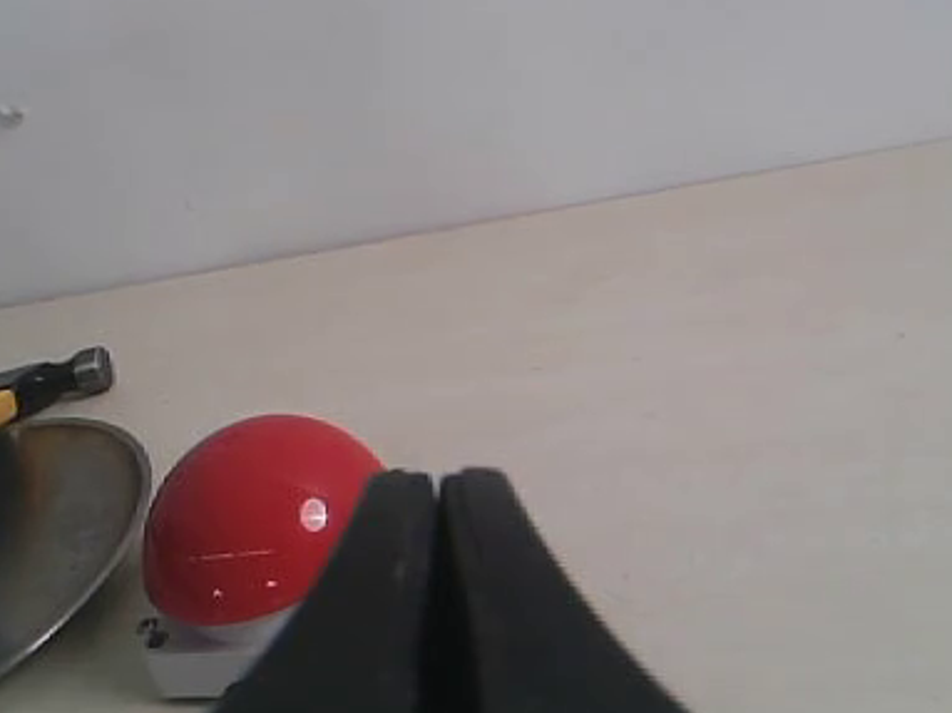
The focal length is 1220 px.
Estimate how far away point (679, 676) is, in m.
0.372
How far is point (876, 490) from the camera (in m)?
0.418
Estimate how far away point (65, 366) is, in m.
0.637
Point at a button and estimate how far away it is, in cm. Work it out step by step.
Position in the image: (252, 517)
Endpoints: (152, 678), (306, 417)
Span in pixels = sqrt((306 - 152)**2 + (678 - 417)**2) = 303 px
Physical span ~ 10.0 cm
Distance from the camera = focal length * physical span / span in pixels = 1220 * 10.0 / 303 = 40.3 cm
